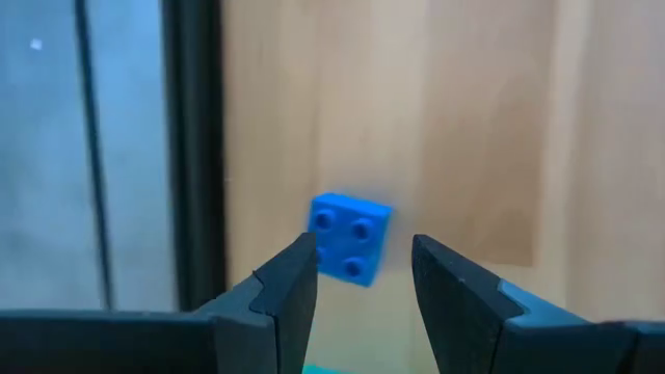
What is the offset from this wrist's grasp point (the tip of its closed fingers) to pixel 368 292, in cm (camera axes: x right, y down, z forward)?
(0.5, 2.9, 4.8)

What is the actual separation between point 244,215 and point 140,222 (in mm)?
85

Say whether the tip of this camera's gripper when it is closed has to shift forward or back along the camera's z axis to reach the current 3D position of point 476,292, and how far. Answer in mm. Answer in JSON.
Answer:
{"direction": "back", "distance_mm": 42}

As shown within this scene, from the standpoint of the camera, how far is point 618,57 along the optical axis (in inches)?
4.55

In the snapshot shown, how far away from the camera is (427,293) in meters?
0.09

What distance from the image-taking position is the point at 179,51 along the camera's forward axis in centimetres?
16.2

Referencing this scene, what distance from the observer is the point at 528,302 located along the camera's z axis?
0.06 metres

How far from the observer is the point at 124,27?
0.20 meters

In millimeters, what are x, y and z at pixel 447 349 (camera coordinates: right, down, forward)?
(27, 38, 79)

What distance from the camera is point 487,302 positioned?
6.4 centimetres

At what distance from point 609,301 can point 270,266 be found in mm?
129

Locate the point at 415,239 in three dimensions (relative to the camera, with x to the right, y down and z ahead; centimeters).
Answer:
(2.4, 1.5, 10.3)

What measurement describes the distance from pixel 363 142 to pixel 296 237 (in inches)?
2.25

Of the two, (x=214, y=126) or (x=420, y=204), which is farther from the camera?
(x=214, y=126)

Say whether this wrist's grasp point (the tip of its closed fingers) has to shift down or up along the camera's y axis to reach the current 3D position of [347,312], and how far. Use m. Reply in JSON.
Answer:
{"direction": "down", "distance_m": 0.040}

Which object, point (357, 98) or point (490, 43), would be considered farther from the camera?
point (357, 98)

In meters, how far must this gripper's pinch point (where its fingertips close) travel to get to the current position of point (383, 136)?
0.06

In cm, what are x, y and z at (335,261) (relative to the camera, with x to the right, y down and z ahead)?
(0.0, 2.9, 13.8)

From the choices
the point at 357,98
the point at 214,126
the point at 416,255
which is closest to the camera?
the point at 416,255

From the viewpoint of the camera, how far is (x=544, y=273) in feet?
0.43

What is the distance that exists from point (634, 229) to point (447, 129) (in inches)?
2.95

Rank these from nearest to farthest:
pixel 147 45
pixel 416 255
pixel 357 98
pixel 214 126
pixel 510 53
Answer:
pixel 416 255, pixel 510 53, pixel 357 98, pixel 214 126, pixel 147 45

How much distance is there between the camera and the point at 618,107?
0.384 ft

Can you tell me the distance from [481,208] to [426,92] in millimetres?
52

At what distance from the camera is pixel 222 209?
0.585 ft

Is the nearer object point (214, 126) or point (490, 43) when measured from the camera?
point (490, 43)

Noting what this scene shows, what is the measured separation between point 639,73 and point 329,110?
114 mm
